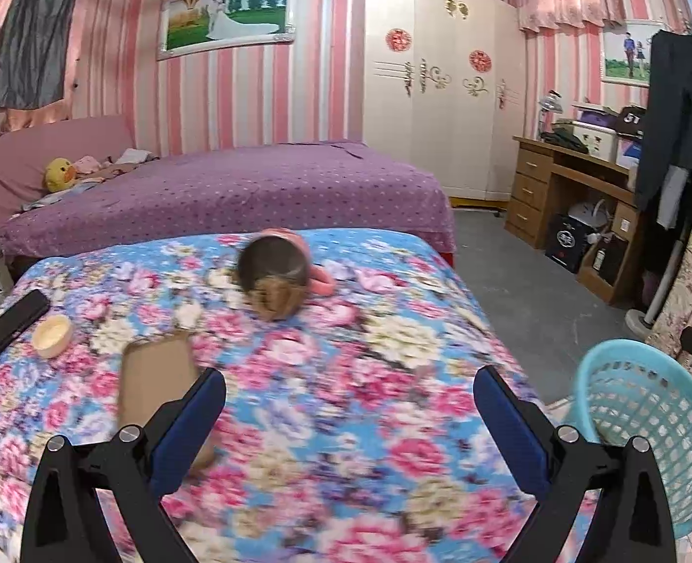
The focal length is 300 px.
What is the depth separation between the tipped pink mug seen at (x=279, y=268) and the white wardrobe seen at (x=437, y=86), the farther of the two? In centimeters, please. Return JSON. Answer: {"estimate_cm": 172.6}
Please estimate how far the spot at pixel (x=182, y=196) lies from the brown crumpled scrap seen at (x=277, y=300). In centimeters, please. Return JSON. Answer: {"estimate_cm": 85.4}
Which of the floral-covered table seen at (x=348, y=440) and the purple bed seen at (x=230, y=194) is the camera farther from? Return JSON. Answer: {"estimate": "purple bed"}
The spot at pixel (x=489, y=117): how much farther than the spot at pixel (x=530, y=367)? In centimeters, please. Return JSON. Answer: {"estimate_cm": 131.4}
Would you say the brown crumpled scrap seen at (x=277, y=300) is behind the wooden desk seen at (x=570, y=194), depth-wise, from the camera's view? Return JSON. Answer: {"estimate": false}
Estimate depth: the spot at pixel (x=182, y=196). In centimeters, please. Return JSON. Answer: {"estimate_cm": 90.0}
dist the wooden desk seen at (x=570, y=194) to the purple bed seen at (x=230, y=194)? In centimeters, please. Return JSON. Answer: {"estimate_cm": 208.0}
